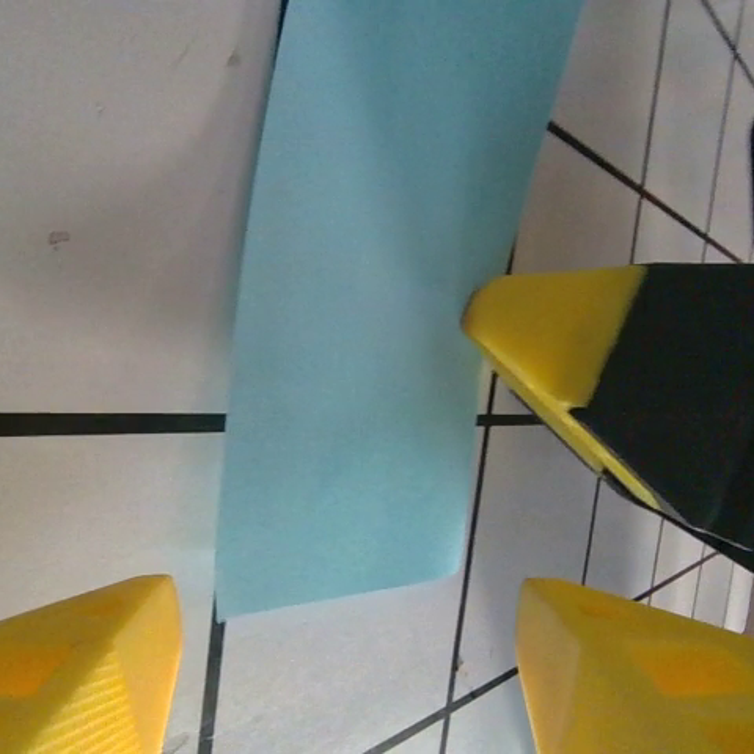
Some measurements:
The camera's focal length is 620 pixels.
[INFO] the blue paper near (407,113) left or right of hand: Right.
[INFO] the blue paper along-axis offset from the gripper tips: 10 centimetres.
